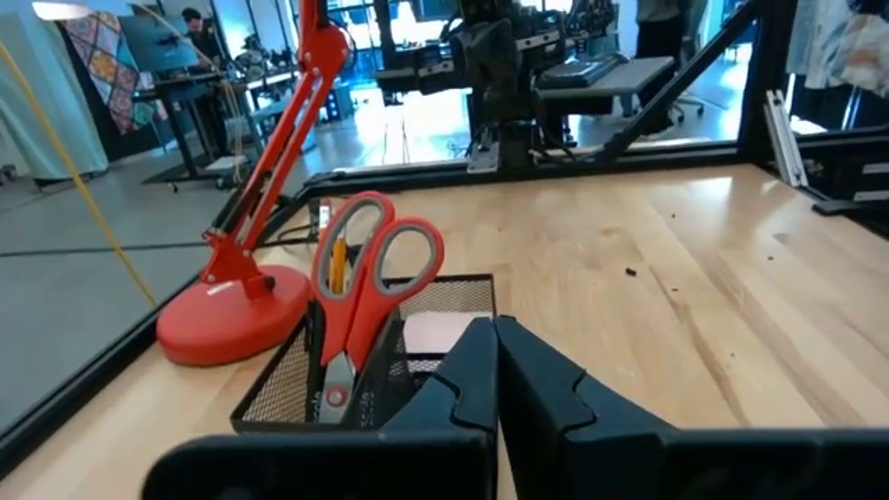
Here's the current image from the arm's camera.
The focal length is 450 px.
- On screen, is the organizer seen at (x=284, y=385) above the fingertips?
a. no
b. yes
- a. no
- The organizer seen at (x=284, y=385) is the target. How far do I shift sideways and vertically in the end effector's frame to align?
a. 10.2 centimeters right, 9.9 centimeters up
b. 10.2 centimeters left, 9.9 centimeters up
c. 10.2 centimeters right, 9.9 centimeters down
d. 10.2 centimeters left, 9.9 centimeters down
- d. 10.2 centimeters left, 9.9 centimeters down
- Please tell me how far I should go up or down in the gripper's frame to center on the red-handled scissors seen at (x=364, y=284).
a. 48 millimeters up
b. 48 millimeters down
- b. 48 millimeters down
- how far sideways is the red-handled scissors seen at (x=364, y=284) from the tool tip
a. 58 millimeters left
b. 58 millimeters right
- a. 58 millimeters left
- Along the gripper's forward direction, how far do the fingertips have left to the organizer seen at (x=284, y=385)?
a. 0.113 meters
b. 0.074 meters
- a. 0.113 meters
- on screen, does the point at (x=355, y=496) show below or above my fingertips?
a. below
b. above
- a. below
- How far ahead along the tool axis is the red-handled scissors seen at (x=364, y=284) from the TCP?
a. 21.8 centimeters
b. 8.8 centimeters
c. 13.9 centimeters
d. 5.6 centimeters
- c. 13.9 centimeters
